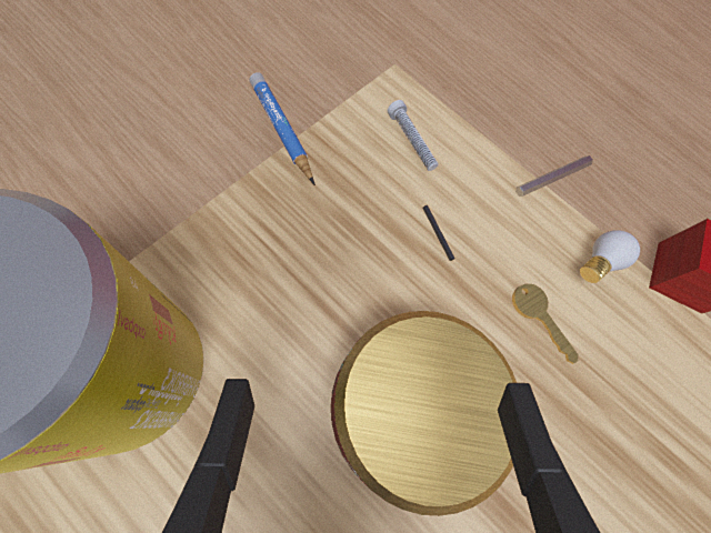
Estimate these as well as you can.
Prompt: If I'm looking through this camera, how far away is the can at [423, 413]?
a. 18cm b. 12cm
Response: a.

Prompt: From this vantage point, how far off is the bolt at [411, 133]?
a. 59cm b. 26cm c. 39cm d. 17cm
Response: b.

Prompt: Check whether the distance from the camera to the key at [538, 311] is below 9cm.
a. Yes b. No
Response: b.

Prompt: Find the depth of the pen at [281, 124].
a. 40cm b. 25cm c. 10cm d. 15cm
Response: b.

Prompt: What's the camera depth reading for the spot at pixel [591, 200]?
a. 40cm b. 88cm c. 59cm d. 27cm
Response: d.

